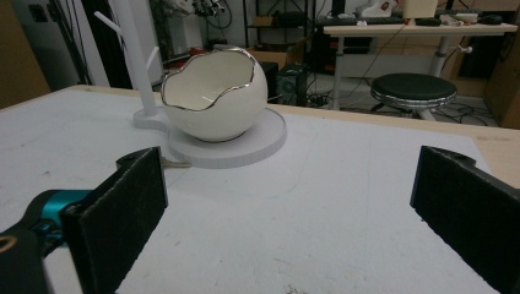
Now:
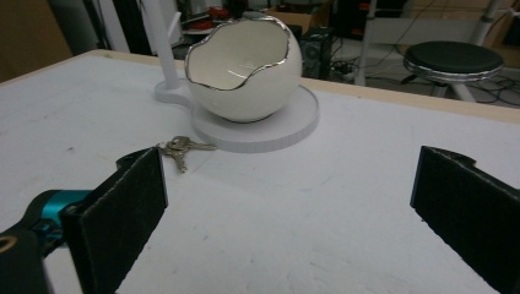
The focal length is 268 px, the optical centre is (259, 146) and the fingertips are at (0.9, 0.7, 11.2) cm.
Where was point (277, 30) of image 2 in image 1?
[244, 58]
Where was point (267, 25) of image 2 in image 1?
[235, 54]
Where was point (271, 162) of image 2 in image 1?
[242, 175]
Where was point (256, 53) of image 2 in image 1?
[227, 80]
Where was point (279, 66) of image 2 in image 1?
[245, 89]
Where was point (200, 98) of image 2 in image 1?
[176, 120]
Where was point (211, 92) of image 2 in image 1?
[185, 113]
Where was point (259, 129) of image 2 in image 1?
[230, 146]
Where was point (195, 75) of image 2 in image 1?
[170, 99]
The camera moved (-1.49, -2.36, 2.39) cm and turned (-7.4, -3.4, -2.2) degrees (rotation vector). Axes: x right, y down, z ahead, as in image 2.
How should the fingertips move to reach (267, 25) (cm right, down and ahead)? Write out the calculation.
Match in image 1: (235, 54)
Lens distortion: small, but the shift is too small to rely on once the turn is undone
Depth ~ 29.7 cm
Right of the camera ~ 0.9 cm
Down from the camera ~ -13.6 cm
Offset = (right, down, depth) - fingertips = (0.9, -13.6, 29.7) - (0.9, 0.7, 11.2) = (0.0, -14.3, 18.5) cm
Is that point where the fingertips would close? no
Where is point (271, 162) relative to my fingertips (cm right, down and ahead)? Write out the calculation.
Match in image 1: (242, 175)
Lens distortion: small
With the camera's turn undone = (242, 175) rotated by (7.4, 3.4, 2.2) degrees = (258, 140)
Parallax in y = 140 - 162 = -22 px
Pixels from centre = 140 - 146 = -6 px
Depth = (focal length * move down - pixels from centre * move ahead) / parallax = (268 * (-2.36) - (-6) * 2.39) / (-22) = (-632.48 - (-14.34)) / (-22) = -618.14 / (-22) = 28.1 cm
Right of the camera = (x - centre x) * depth / focal length = (271 - 259) * 28.1 / 268 = 1.3 cm
Down from the camera = (y - centre y) * depth / focal length = (162 - 146) * 28.1 / 268 = 1.7 cm
Offset = (right, down, depth) - fingertips = (1.3, 1.7, 28.1) - (0.9, 0.7, 11.2) = (0.4, 1.0, 16.9) cm
Is that point where the fingertips would close? no
